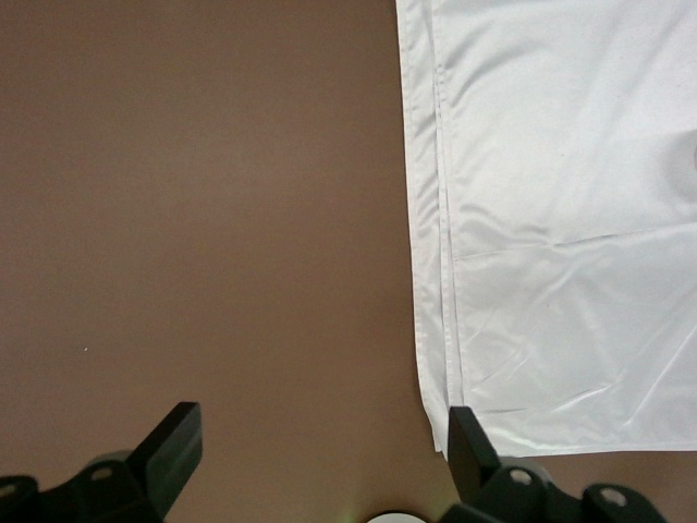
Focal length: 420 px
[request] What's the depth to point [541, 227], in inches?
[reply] About 23.3 in.
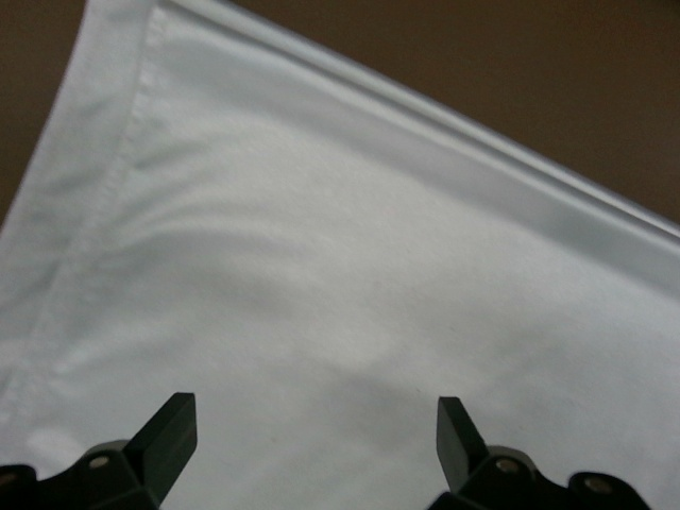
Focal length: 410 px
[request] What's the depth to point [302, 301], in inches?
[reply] About 10.5 in.
